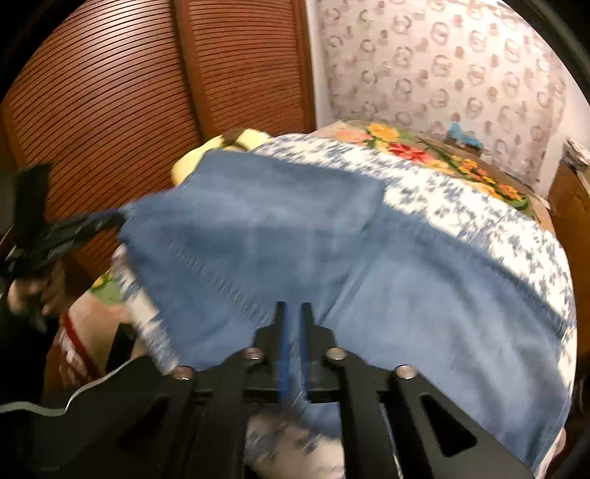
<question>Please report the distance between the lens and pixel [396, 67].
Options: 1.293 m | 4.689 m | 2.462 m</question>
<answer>1.293 m</answer>
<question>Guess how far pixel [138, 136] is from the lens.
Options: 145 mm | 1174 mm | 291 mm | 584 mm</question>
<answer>584 mm</answer>
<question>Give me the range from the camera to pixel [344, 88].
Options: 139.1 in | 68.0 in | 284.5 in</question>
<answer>68.0 in</answer>
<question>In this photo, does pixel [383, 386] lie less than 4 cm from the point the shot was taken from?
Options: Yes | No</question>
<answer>No</answer>
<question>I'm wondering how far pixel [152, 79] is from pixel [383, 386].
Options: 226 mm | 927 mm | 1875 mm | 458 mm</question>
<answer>927 mm</answer>
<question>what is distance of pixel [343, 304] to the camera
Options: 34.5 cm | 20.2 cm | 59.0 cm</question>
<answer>20.2 cm</answer>
